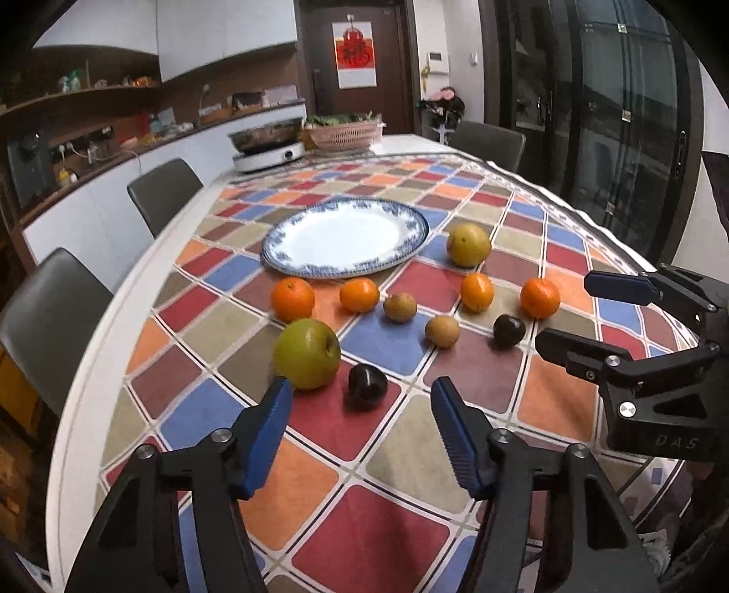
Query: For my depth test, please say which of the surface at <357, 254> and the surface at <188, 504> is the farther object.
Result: the surface at <357, 254>
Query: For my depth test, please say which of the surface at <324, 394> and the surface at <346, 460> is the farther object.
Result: the surface at <324, 394>
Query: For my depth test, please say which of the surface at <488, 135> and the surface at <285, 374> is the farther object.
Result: the surface at <488, 135>
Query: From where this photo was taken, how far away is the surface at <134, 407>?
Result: 184 millimetres
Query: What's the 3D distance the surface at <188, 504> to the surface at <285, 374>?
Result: 120 millimetres
